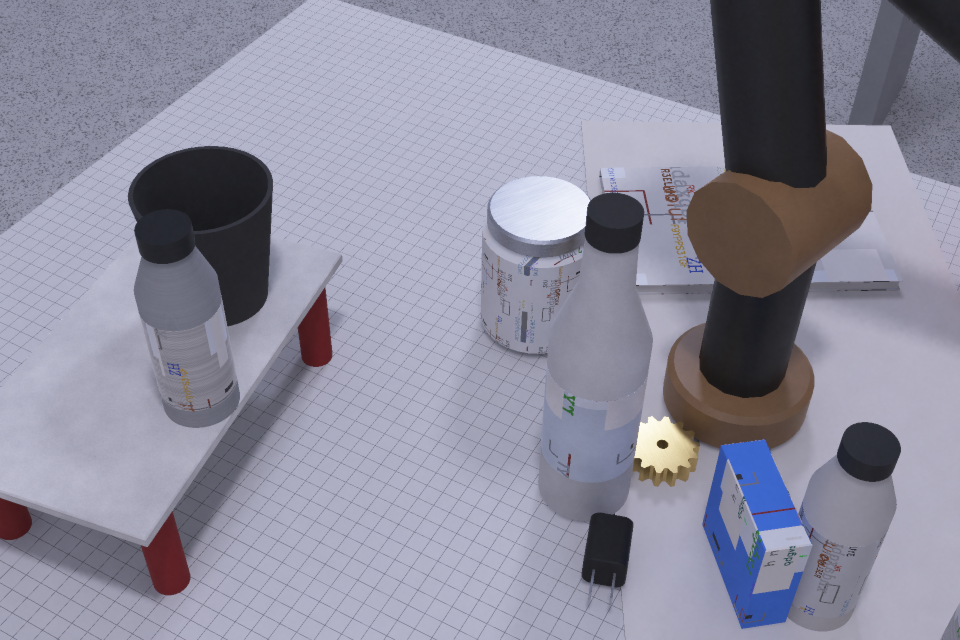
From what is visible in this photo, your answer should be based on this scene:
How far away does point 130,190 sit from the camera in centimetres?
72.7

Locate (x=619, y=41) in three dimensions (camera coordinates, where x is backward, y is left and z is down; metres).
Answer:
(-2.924, -0.343, -0.685)

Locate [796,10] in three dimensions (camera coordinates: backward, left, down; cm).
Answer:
(-62.6, -16.7, -16.3)

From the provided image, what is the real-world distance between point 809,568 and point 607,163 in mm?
462

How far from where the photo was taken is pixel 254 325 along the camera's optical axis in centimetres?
77.2

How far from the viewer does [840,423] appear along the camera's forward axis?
824 millimetres

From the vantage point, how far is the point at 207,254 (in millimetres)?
714

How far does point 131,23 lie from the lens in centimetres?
295.8

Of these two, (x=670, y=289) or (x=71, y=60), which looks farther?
(x=71, y=60)

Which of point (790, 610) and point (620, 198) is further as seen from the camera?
point (790, 610)

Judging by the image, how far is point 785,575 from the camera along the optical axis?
26.46 inches

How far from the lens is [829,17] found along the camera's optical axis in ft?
9.904

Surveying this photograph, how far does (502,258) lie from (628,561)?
0.224 metres

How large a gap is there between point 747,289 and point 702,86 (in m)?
2.171

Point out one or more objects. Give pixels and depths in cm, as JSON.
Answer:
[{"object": "bottle", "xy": [845, 525], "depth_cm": 63.7}]

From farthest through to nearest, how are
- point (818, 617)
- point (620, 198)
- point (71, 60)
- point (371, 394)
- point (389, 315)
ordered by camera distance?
point (71, 60), point (389, 315), point (371, 394), point (818, 617), point (620, 198)

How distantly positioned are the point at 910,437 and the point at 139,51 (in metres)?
2.446

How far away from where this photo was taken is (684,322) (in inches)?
35.19
